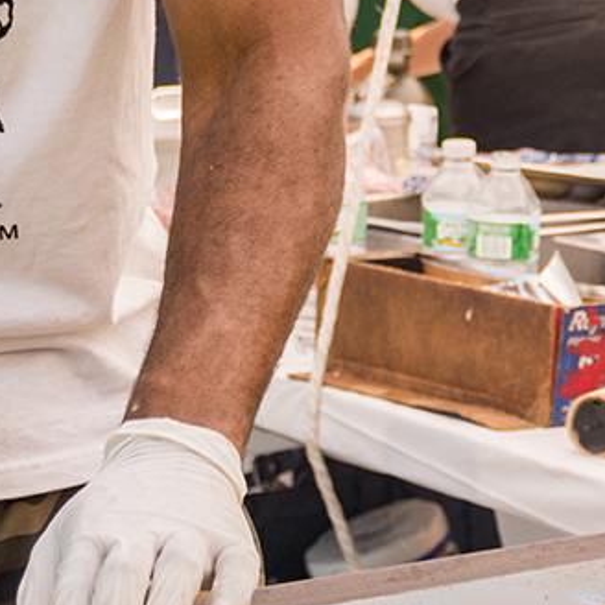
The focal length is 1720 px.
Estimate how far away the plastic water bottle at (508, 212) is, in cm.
265.6
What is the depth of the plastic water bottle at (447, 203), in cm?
283.4
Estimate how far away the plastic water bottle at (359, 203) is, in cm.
295.5
